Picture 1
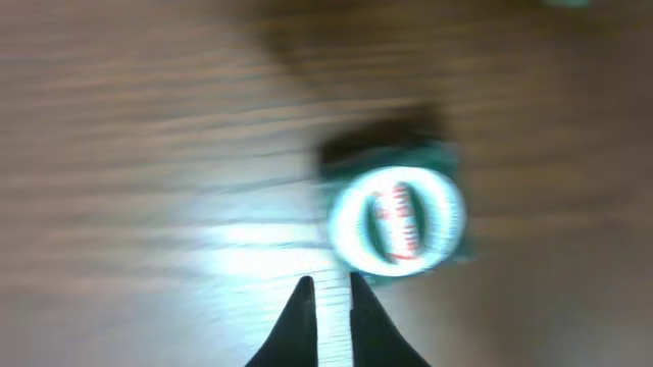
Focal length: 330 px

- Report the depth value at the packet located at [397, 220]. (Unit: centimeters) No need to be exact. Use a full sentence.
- From where the picture was taken, the packet located at [397, 220] is about 14 centimetres away.
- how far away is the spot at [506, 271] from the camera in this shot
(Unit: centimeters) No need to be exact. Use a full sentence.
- From the viewpoint of this photo, the spot at [506, 271] is 20 centimetres away.
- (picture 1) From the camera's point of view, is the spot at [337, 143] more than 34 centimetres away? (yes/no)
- No
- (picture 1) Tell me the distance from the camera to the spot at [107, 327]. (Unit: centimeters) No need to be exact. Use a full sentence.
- The distance from the camera to the spot at [107, 327] comes out to 19 centimetres.
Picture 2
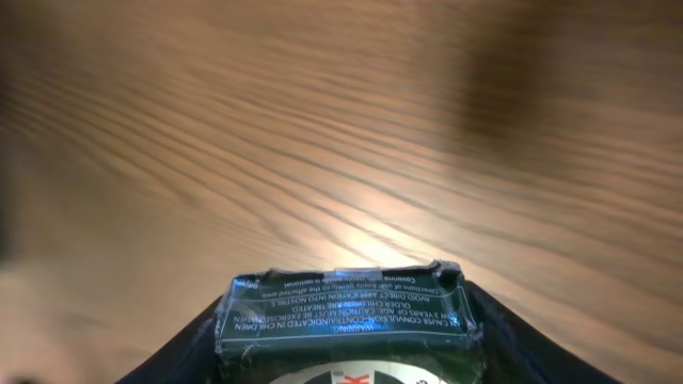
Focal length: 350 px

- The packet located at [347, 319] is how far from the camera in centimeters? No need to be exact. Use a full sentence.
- The packet located at [347, 319] is at a depth of 7 centimetres.
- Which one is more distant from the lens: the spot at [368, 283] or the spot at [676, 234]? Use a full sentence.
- Checking the spot at [368, 283] against the spot at [676, 234], the farther from the camera turns out to be the spot at [676, 234].
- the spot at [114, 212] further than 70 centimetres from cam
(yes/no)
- No
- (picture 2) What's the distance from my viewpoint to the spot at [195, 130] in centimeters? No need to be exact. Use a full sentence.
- The distance from the camera to the spot at [195, 130] comes out to 26 centimetres.
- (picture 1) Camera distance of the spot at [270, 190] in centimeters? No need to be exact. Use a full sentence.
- The distance from the camera to the spot at [270, 190] comes out to 17 centimetres.
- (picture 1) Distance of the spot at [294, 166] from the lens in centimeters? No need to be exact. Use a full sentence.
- Seen from the camera, the spot at [294, 166] lies at a depth of 17 centimetres.
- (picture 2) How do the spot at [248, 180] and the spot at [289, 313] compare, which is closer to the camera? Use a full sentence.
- Of the two, the spot at [248, 180] and the spot at [289, 313], the one nearest the camera is the spot at [289, 313].
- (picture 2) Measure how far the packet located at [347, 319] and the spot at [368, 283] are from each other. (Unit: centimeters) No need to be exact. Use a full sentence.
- The packet located at [347, 319] and the spot at [368, 283] are 1 centimetre apart.
